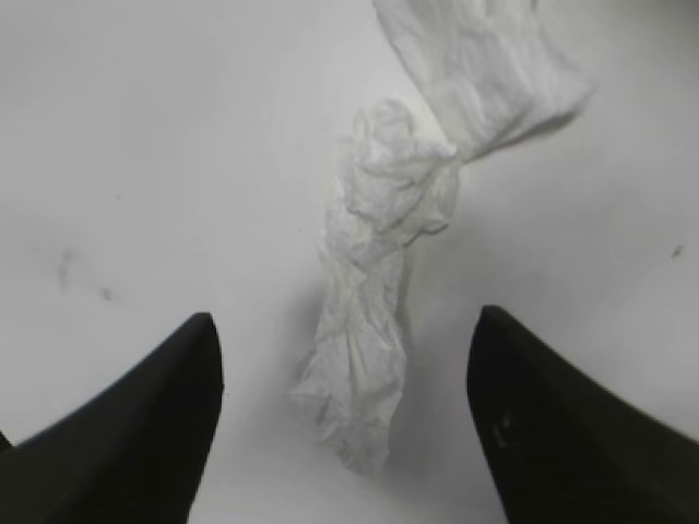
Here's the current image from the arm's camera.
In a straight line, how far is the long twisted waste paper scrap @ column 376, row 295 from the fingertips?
The long twisted waste paper scrap @ column 376, row 295 is 1.4 inches away.
